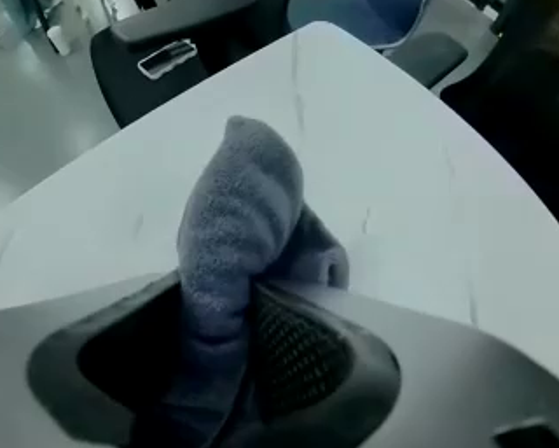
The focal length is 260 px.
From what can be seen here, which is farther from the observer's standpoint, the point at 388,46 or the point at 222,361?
the point at 388,46

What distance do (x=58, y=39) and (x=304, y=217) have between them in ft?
6.20

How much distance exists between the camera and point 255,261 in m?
0.10

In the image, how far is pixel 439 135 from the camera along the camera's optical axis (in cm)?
25.1

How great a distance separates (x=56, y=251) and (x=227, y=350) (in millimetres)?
176

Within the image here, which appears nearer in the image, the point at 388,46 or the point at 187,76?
the point at 187,76

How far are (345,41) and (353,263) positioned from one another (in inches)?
10.06

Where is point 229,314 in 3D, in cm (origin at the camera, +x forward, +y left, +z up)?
(9.6, 1.7, -3.3)

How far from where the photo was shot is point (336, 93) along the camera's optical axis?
9.84 inches

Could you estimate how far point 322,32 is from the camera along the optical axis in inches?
10.80

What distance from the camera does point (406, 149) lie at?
0.24m

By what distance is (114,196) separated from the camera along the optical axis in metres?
0.19

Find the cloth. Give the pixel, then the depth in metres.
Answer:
[236, 202], 0.093 metres

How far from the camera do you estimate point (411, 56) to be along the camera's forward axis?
36.2 cm

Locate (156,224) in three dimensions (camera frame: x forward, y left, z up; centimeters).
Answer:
(19.5, 9.5, -0.4)

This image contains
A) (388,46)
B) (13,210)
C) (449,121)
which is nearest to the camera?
(13,210)

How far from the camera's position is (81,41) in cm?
113.8

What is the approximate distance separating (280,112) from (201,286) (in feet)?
0.63
